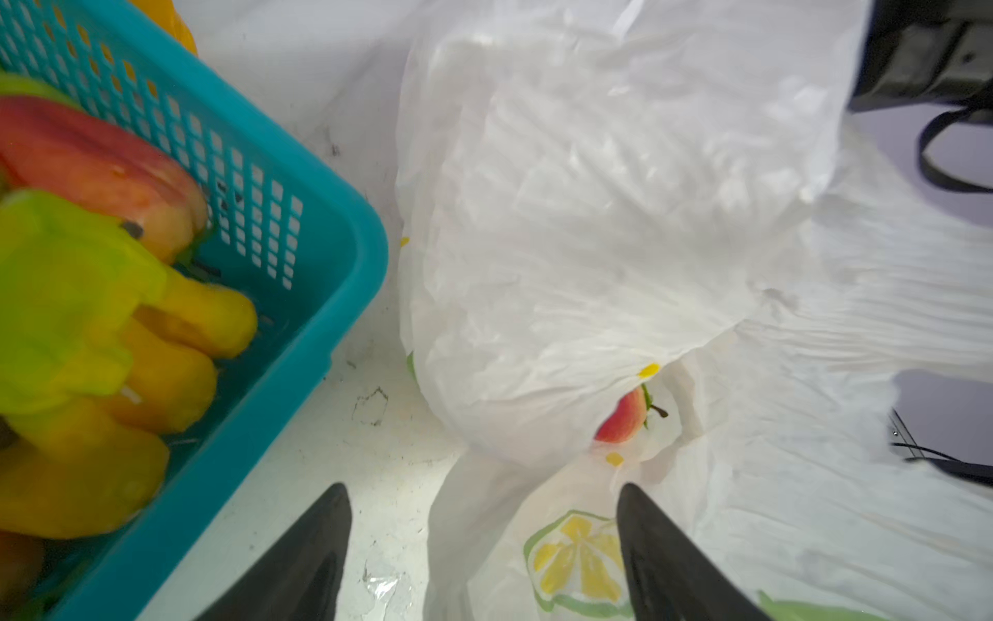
- Need to know: does aligning with the bag at 660,223 require a leftward move of the jaws? Answer yes or no.
- No.
- Need to know: does aligning with the teal lattice basket at 295,247 require a leftward move of the jaws? Answer yes or no.
- Yes.
- What's the along-axis gap between the gripper tips and the bag at 660,223? I need it in millimeters. Roughly is fine.
- 26 millimetres.
